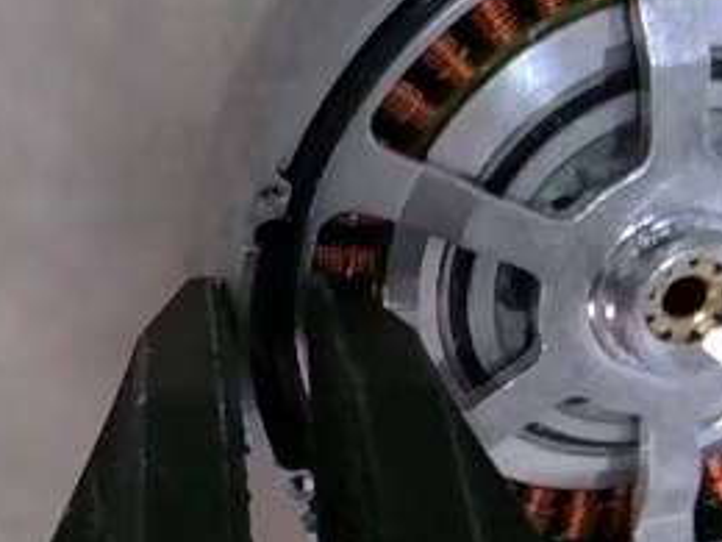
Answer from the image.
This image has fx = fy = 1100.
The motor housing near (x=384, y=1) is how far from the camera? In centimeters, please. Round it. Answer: 9 centimeters
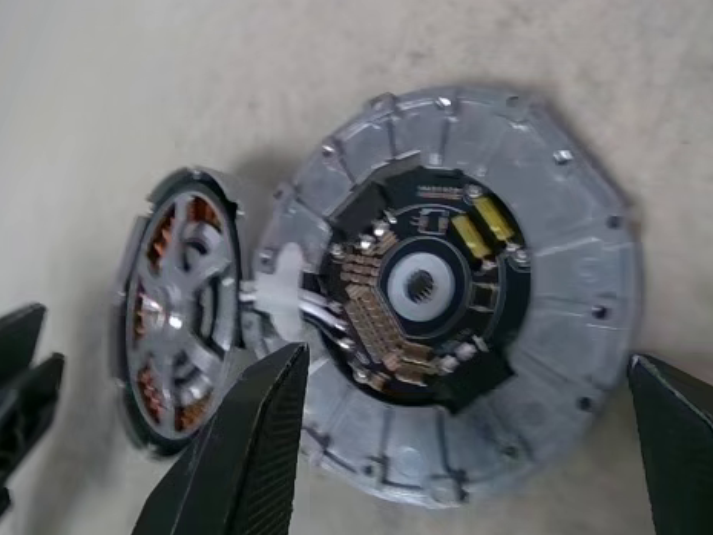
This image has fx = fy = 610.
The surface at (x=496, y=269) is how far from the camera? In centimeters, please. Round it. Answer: 12 centimeters
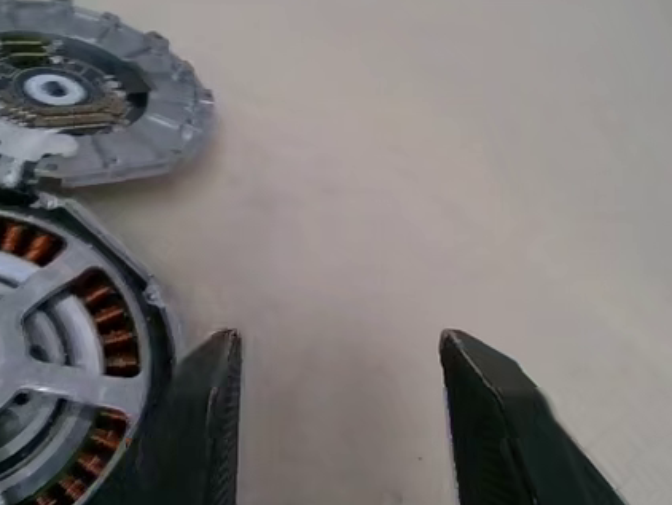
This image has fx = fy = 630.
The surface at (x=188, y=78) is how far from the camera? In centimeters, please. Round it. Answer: 18 centimeters
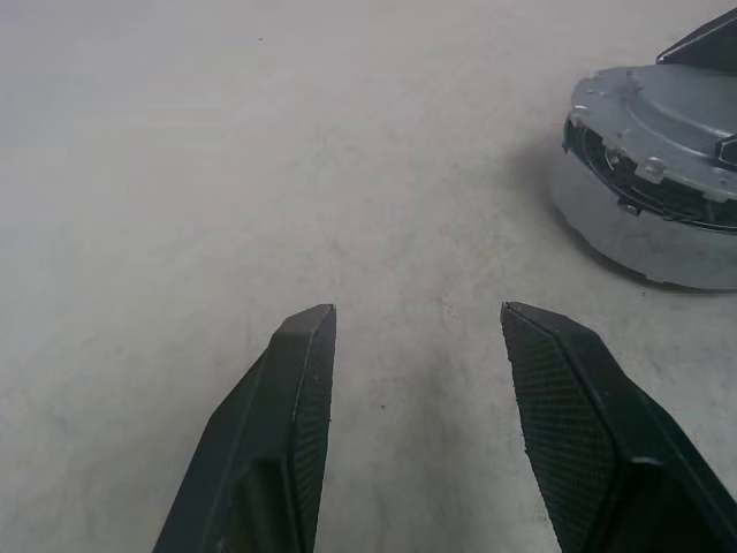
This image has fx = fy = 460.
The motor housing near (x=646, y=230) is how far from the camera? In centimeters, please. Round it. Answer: 14 centimeters
